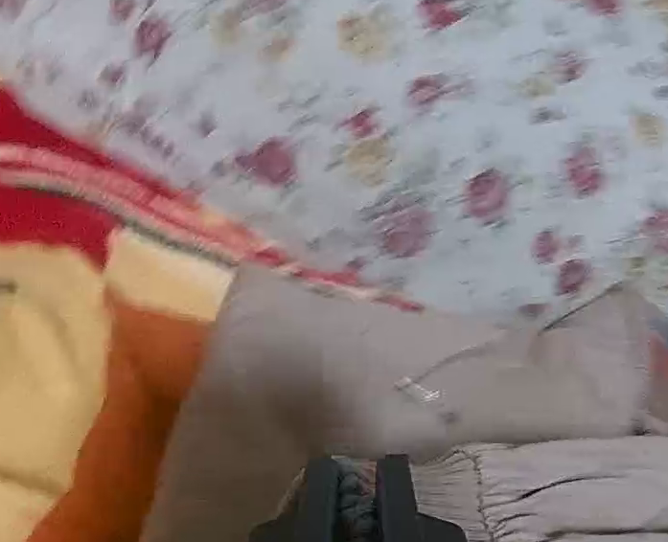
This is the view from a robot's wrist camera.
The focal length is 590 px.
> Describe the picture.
A dark gripper is over a grey-beige garment with a gathered band, lying beside a red, orange and yellow cloth on a pale fabric with a flower print.
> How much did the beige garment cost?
I can't tell its price from the photo.
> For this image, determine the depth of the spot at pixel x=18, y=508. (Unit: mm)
149 mm
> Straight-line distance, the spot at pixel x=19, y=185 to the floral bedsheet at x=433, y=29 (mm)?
223 mm
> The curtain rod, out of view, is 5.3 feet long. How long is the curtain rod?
The curtain rod is 5.3 feet long.
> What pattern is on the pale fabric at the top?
It has a print of pink-red and yellowish flowers.
